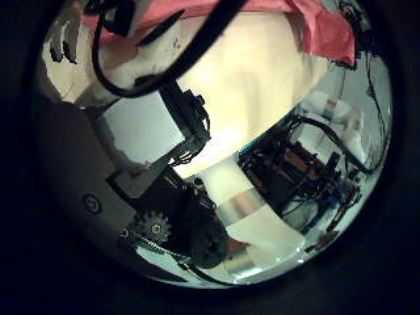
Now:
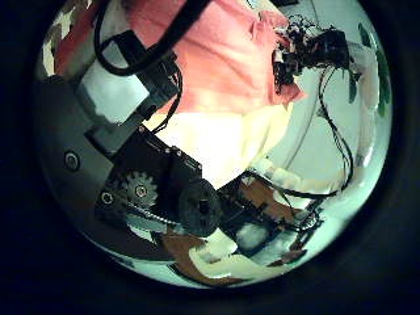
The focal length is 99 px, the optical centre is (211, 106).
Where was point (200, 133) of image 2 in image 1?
out of view
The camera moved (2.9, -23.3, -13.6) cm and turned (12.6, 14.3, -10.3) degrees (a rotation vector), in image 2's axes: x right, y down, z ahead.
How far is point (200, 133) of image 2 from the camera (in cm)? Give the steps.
Match in image 1: out of view, so can't triangulate
Depth by eye ≈ 21.7 cm
